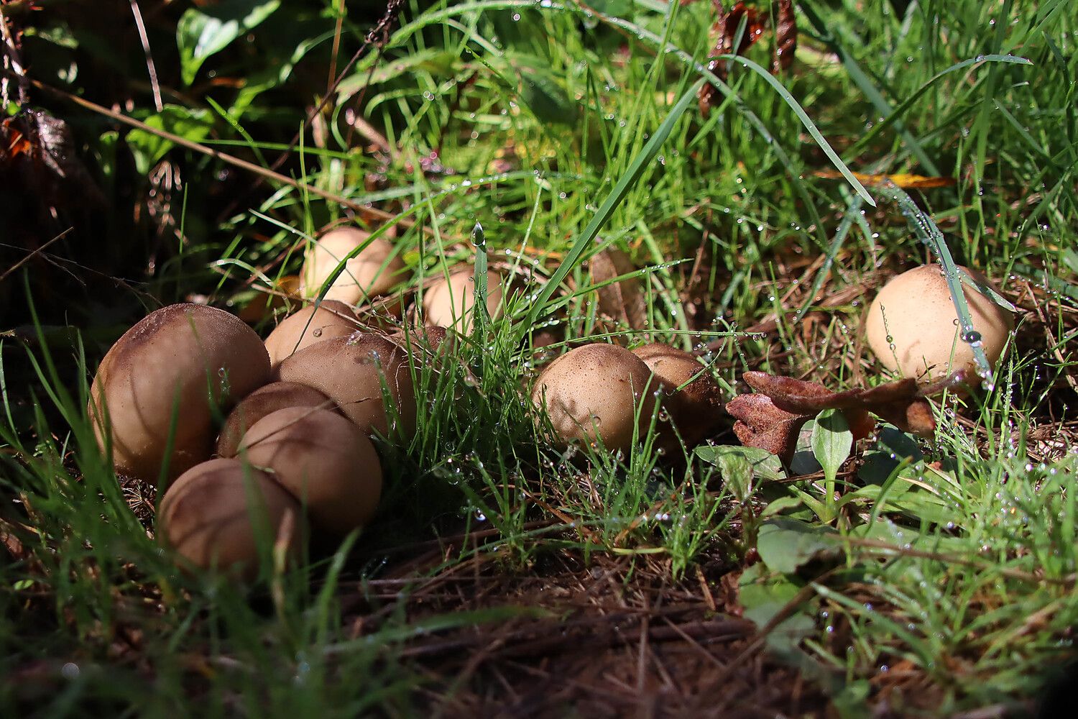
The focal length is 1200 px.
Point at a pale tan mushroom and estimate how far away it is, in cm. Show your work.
Position in the image: (172, 386)
Endpoints: (112, 457), (237, 319)
Size in pixels = √((237 - 112)² + (457 - 319)²) = 186 px
Real size ≈ 4.1 cm
Depth = focal length · real size / size in pixels = 1200 · 4.1 / 186 = 26.5 cm
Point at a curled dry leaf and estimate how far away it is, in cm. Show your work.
Position in the image: (813, 397)
Endpoints: (726, 410), (964, 380)
Size in pixels = √((964 - 726)² + (410 - 380)²) = 240 px
Real size ≈ 5.8 cm
Depth = focal length · real size / size in pixels = 1200 · 5.8 / 240 = 29.0 cm
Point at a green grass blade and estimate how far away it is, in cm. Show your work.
Position in the image: (614, 202)
Endpoints: (525, 325), (702, 79)
Size in pixels = √((702 - 525)² + (325 - 79)²) = 303 px
Real size ≈ 7.5 cm
Depth = focal length · real size / size in pixels = 1200 · 7.5 / 303 = 29.7 cm
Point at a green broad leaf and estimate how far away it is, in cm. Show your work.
Position in the image: (169, 124)
Endpoints: (131, 153), (208, 110)
Size in pixels = √((208 - 131)² + (153 - 110)²) = 88 px
Real size ≈ 2.8 cm
Depth = focal length · real size / size in pixels = 1200 · 2.8 / 88 = 38.2 cm
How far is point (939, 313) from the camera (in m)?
0.31
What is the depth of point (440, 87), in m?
0.41
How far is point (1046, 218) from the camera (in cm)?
35.7
